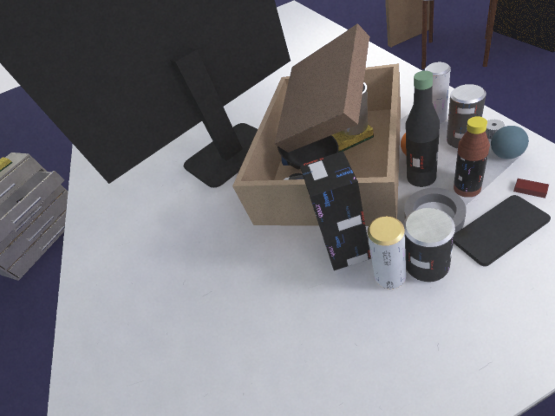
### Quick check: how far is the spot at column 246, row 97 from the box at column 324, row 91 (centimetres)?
53.6

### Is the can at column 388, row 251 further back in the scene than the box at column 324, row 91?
No.

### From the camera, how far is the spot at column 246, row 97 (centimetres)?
115.3

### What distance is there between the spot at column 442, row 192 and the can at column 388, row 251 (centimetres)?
23.6

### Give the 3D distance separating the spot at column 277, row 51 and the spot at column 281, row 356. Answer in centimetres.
73.7

